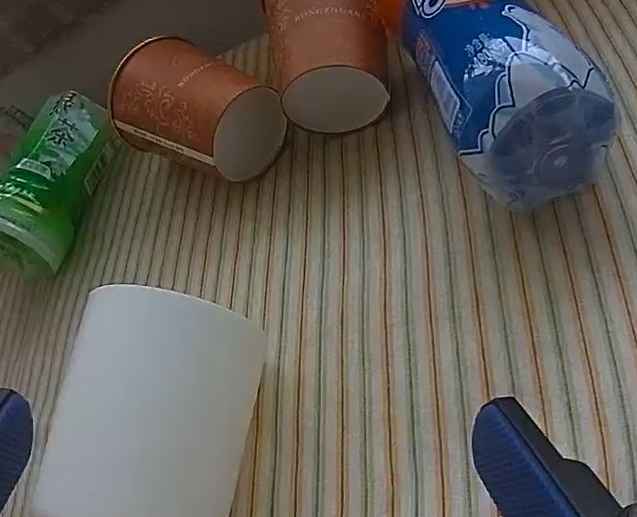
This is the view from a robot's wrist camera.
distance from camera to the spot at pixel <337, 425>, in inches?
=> ~8.4 inches.
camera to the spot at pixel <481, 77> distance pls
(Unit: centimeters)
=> ~18.8 centimeters.
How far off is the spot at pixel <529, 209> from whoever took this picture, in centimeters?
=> ~21.7 centimeters.
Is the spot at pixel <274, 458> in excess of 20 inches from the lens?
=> No.
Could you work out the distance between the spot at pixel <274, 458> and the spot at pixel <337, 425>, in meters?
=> ~0.030 meters.
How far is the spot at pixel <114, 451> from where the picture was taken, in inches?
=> ~6.7 inches.
